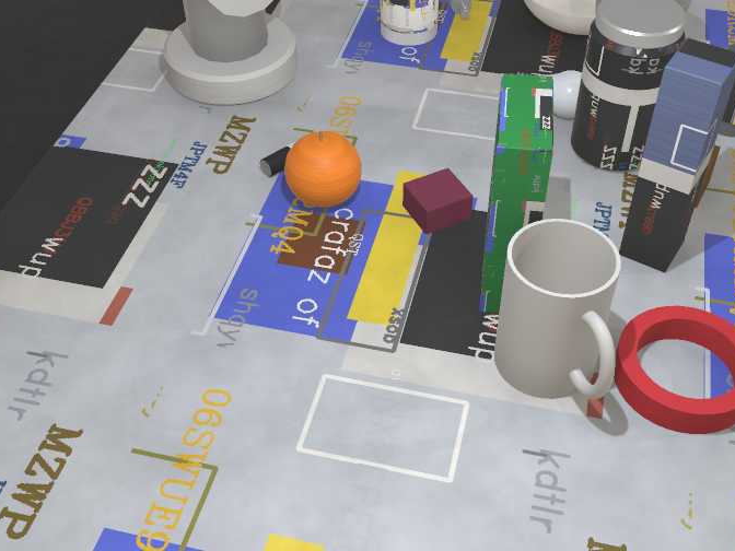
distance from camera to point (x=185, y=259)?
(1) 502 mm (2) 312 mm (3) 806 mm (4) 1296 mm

3

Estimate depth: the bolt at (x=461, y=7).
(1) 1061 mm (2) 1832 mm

1

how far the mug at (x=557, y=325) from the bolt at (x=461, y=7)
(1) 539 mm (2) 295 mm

1

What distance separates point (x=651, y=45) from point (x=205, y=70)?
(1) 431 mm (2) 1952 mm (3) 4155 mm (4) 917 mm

1

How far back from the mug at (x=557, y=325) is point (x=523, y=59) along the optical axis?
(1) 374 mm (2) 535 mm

1

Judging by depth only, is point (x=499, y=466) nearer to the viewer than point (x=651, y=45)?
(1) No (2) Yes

2

